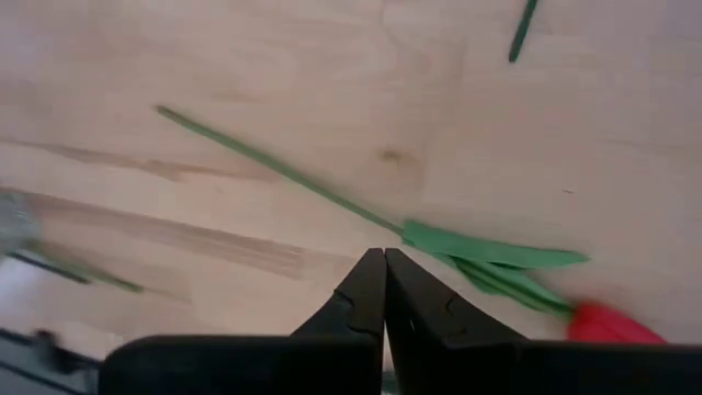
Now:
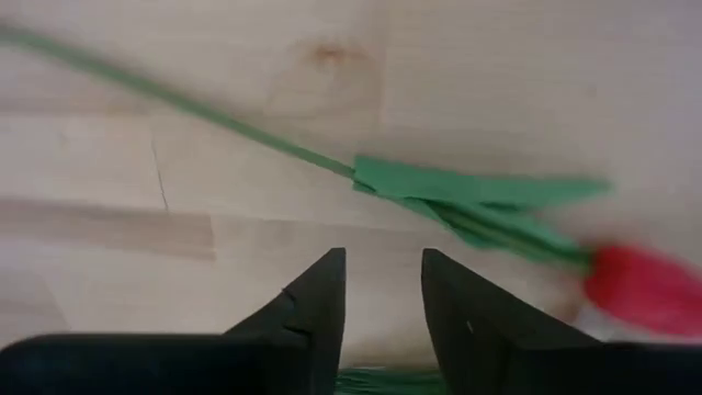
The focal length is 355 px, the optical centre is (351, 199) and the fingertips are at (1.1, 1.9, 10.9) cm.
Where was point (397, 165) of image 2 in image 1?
[433, 229]
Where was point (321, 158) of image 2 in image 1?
[382, 220]
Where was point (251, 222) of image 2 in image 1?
[329, 256]
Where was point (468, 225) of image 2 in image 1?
[479, 275]
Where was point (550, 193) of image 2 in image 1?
[540, 259]
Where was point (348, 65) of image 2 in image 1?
[403, 163]
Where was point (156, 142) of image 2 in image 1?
[275, 198]
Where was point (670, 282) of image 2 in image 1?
[630, 332]
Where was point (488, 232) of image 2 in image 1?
[496, 283]
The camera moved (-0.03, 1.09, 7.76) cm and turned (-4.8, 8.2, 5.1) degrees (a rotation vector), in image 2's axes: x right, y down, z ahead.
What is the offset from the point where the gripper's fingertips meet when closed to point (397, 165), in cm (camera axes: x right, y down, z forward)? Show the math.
Same point in image 1: (433, 229)
Lens distortion: small
With the camera's turn undone = (433, 229) rotated by (4.8, -8.2, -5.1) degrees = (382, 194)
Parallax in y = 194 − 165 = 29 px
Pixels from centre = 194 − 199 = -5 px
Depth = (focal length × move down − pixels from centre × move ahead) ÷ parallax = (355 × 1.09 − (-5) × 7.76) ÷ 29 = (386.95 − (-38.8)) ÷ 29 = 425.75 ÷ 29 = 14.7 cm
Right of the camera = (x − centre x) × depth ÷ focal length = (397 − 351) × 14.7 ÷ 355 = 1.9 cm
Down from the camera = (y − centre y) × depth ÷ focal length = (165 − 199) × 14.7 ÷ 355 = -1.4 cm
Offset = (right, down, depth) − fingertips = (1.9, -1.4, 14.7) − (1.1, 1.9, 10.9) = (0.8, -3.3, 3.8) cm
Would closing now pinch that exact spot? no
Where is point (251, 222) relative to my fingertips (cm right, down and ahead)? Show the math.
Same point in image 1: (329, 256)
Lens distortion: small
With the camera's turn undone = (329, 256) rotated by (4.8, -8.2, -5.1) degrees = (282, 231)
Parallax in x = 282 − 251 = 31 px
Pixels from centre = 282 − 351 = -69 px
Depth = (focal length × move right − pixels from centre × move ahead) ÷ parallax = (355 × (-0.03) − (-69) × 7.76) ÷ 31 = (-10.65 − (-535.44)) ÷ 31 = 524.79 ÷ 31 = 16.9 cm
Right of the camera = (x − centre x) × depth ÷ focal length = (251 − 351) × 16.9 ÷ 355 = -4.8 cm
Down from the camera = (y − centre y) × depth ÷ focal length = (222 − 199) × 16.9 ÷ 355 = 1.1 cm
Offset = (right, down, depth) − fingertips = (-4.8, 1.1, 16.9) − (1.1, 1.9, 10.9) = (-5.9, -0.8, 6.0) cm
Would closing now pinch that exact spot? no
